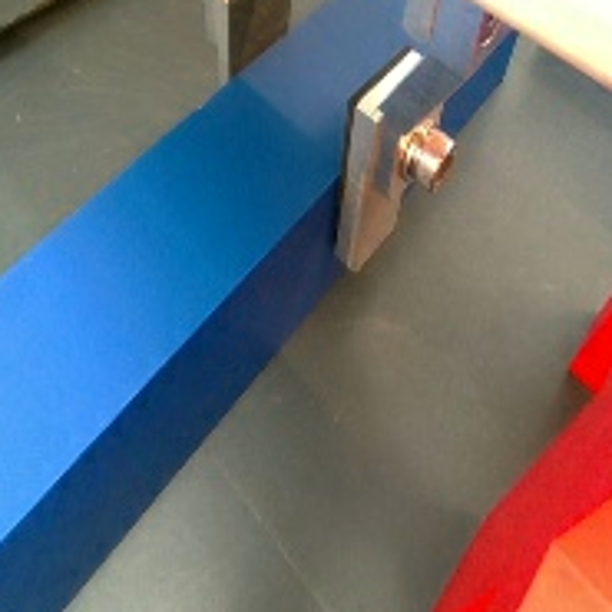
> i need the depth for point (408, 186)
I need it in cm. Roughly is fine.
It's about 17 cm away.
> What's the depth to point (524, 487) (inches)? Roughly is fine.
Depth: 4 in.
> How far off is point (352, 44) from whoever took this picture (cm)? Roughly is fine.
Roughly 17 cm from the viewpoint.
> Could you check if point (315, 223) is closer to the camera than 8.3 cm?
No.
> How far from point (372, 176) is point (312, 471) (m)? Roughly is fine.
About 0.06 m apart.
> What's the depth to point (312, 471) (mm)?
Around 129 mm.
